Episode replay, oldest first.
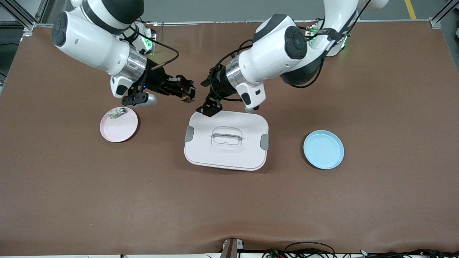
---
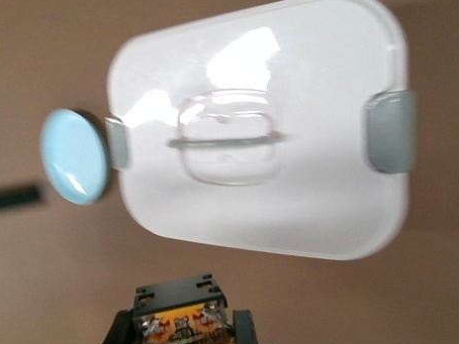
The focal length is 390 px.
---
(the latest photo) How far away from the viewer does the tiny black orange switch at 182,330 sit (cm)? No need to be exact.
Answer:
14
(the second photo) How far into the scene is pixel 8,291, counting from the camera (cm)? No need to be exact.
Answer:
104
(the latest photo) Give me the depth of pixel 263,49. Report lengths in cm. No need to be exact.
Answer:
37
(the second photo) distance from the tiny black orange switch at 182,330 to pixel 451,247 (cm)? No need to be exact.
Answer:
42
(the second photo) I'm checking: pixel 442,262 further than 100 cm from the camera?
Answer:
No.
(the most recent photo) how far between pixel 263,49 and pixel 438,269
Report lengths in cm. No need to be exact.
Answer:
33
